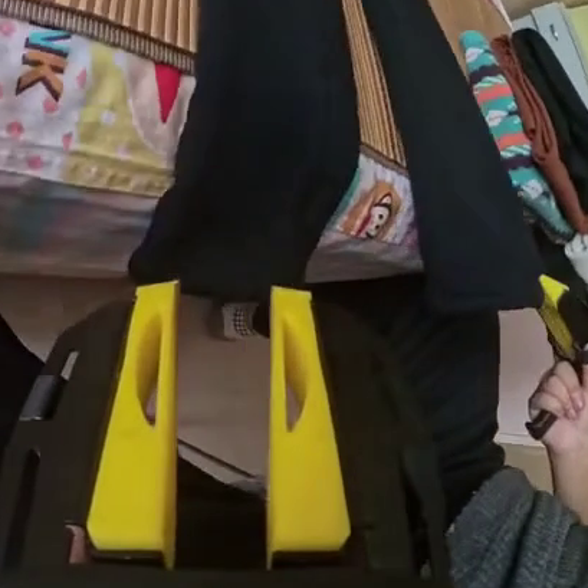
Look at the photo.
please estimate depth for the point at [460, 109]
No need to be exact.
The camera is 0.36m from the point at [460, 109].

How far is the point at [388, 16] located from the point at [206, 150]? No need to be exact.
I'd say 0.28m.

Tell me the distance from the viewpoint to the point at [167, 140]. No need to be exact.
Around 0.21m.

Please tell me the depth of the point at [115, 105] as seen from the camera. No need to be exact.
It's about 0.18m away.

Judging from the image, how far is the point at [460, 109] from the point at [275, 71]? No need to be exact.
0.22m

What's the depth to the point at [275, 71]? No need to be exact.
Somewhere near 0.24m.

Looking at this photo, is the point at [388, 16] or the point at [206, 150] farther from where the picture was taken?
The point at [388, 16] is more distant.

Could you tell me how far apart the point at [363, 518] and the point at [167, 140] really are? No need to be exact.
Looks like 0.21m.

